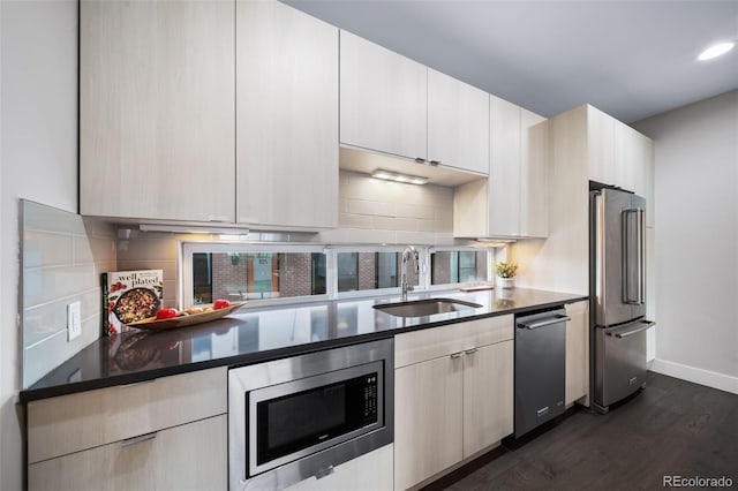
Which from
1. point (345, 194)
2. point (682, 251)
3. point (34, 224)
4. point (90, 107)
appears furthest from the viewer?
point (682, 251)

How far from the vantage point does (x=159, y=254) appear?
1.47m

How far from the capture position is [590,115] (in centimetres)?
234

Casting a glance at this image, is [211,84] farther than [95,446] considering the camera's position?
Yes

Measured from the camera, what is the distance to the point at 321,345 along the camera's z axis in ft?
3.82

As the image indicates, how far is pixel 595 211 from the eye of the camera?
90.6 inches

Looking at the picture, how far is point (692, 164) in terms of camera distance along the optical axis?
2859 mm

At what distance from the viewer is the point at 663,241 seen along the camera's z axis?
120 inches

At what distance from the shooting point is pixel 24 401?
2.48ft

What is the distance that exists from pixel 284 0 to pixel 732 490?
3631mm

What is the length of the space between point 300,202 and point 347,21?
125cm

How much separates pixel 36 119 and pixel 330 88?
3.66 feet

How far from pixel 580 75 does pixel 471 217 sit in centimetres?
145

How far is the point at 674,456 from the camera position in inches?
70.0

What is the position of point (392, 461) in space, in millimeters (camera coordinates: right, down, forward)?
(110, 1003, 1362)

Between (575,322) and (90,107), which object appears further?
(575,322)

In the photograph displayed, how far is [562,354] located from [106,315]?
2630mm

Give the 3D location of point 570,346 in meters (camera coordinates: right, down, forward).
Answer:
(1.49, 0.75, 2.18)

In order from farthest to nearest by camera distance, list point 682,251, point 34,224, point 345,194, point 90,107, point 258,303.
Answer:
point 682,251, point 345,194, point 258,303, point 90,107, point 34,224

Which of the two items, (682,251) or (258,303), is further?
(682,251)

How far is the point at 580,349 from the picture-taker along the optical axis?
2.26m

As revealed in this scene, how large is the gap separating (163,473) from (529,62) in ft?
10.00

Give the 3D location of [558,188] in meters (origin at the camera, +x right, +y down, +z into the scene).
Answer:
(1.63, -0.49, 2.52)
